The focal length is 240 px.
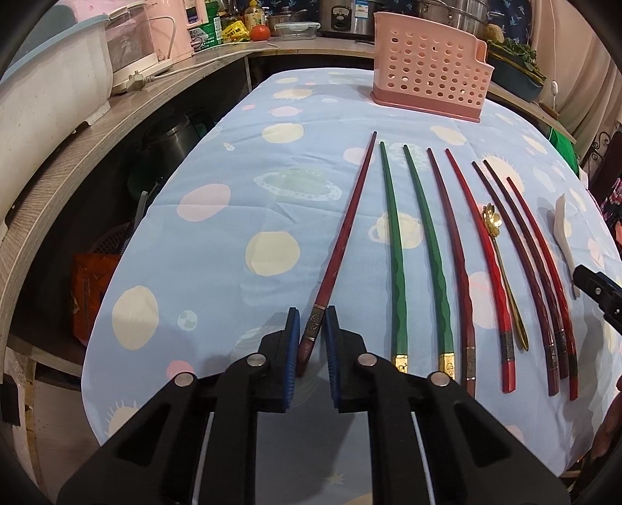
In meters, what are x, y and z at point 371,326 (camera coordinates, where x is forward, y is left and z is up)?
(0.124, -0.033, -0.041)

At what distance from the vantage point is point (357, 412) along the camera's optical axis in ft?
0.323

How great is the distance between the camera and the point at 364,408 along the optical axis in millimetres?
61

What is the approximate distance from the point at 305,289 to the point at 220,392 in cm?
8.8

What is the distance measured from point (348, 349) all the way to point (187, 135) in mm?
556

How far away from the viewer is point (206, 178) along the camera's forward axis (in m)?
0.200

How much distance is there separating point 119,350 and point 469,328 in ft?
0.744

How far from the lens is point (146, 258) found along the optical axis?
0.154 meters

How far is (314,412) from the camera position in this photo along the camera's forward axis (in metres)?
0.100

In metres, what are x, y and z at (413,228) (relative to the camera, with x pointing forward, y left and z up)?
(0.160, -0.073, 0.017)

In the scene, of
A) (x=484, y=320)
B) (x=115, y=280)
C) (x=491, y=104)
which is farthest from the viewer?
(x=491, y=104)

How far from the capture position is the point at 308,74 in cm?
39.6

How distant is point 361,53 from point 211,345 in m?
0.654

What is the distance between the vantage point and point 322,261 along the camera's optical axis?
14.8cm

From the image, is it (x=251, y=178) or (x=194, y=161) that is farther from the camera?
(x=194, y=161)

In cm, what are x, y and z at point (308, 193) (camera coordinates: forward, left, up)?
(18.1, 0.3, 4.5)

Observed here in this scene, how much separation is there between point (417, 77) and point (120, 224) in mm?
670

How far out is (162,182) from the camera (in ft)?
1.365

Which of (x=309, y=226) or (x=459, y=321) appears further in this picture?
(x=309, y=226)

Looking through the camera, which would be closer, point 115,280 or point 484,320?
point 484,320

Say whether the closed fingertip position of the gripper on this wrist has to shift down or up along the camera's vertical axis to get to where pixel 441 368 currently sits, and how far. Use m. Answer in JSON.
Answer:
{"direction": "down", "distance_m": 0.029}

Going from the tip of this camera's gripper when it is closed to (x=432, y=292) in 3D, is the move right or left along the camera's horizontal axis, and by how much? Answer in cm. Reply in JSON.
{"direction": "right", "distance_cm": 7.4}

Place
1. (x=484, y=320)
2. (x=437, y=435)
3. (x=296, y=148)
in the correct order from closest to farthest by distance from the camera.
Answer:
(x=437, y=435) < (x=484, y=320) < (x=296, y=148)

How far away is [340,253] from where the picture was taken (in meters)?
0.150

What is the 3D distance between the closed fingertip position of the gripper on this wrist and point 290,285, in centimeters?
2.1

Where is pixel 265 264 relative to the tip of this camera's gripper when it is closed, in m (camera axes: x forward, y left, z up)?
(0.017, 0.029, 0.027)

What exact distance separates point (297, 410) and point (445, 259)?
0.431 feet
